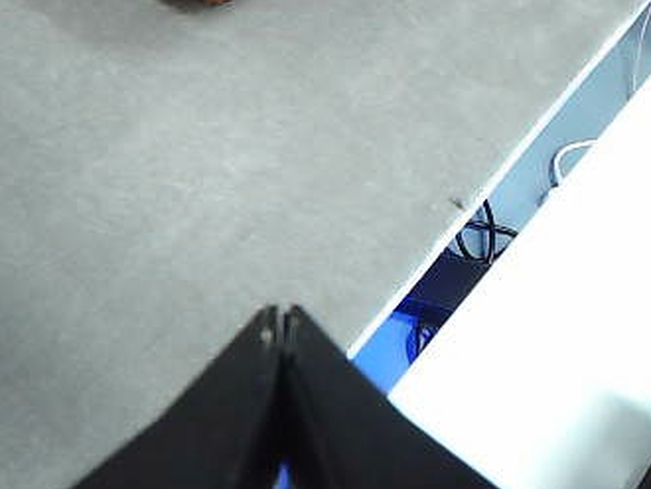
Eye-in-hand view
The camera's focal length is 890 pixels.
What is the distance between the camera and the spot at pixel x=409, y=194? Answer in millimetres.
Answer:
521
What is the distance between the camera and the spot at pixel x=287, y=241? Answer in millimetres.
Answer:
493
What is the distance between the camera and the spot at pixel x=509, y=409? Answer in millimetres.
Answer:
477
What is the distance between the camera and the spot at pixel x=42, y=420? Answer in millimetres.
Answer:
429
What is the distance between the camera and the spot at pixel x=275, y=34? Answer in millimetres.
Answer:
550
